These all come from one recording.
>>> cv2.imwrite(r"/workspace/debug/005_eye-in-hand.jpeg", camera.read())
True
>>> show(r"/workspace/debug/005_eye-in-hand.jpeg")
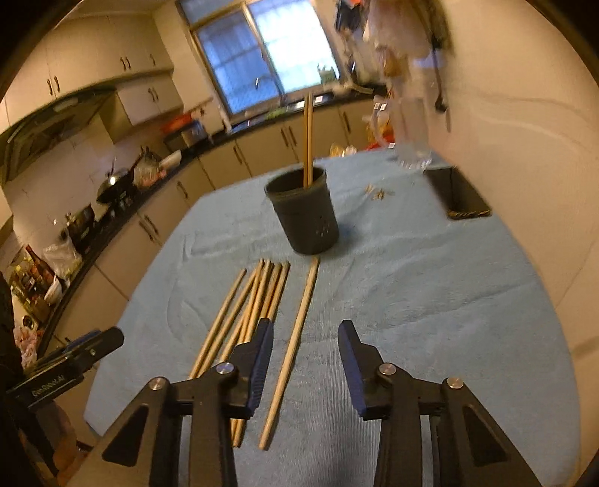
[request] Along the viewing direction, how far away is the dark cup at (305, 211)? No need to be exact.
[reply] Its depth is about 27 cm.
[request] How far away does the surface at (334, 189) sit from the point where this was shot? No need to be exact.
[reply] I'd say 43 cm.
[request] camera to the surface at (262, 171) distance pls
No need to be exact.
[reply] The surface at (262, 171) sits about 156 cm away.
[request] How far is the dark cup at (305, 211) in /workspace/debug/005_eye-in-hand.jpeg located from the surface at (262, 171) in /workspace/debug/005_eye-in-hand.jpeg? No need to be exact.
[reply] They're about 146 cm apart.
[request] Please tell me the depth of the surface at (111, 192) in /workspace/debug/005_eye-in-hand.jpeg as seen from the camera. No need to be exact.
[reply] About 99 cm from the camera.
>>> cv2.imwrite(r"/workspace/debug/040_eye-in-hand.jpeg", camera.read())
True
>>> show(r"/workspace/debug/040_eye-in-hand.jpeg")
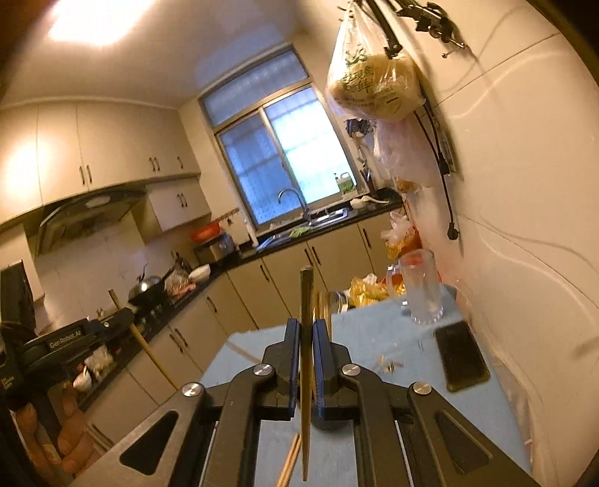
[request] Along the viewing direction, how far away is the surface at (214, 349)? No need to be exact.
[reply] Approximately 141 cm.
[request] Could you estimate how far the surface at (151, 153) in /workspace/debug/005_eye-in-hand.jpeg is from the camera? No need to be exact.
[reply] Roughly 149 cm from the viewpoint.
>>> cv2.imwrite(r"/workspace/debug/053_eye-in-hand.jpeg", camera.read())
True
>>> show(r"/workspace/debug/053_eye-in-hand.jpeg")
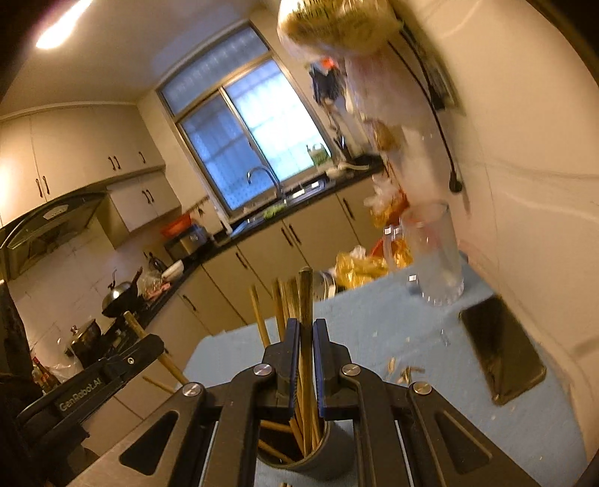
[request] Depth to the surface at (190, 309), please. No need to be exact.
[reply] Approximately 134 cm.
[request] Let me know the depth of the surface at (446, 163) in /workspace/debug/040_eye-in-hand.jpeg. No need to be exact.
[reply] 46 cm.
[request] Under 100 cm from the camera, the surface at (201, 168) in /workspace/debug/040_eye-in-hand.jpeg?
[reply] no
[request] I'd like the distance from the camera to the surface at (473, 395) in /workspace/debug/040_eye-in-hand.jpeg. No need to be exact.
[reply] Somewhere near 24 cm.
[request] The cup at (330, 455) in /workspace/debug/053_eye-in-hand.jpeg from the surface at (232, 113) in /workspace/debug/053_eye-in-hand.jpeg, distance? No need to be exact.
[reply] 222 cm or so.
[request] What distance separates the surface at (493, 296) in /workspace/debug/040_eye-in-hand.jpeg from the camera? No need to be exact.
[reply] Estimated at 43 cm.
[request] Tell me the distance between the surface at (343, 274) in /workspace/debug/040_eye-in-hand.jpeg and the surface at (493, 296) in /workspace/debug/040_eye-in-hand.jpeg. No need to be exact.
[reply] They're about 120 cm apart.
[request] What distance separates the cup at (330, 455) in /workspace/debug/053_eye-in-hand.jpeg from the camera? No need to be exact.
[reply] The depth is 16 cm.
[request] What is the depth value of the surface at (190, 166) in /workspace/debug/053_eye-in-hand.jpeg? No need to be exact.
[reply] It's 180 cm away.
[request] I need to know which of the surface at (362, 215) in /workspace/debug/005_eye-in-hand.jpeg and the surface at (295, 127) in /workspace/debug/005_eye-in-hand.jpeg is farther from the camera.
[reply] That would be the surface at (295, 127) in /workspace/debug/005_eye-in-hand.jpeg.
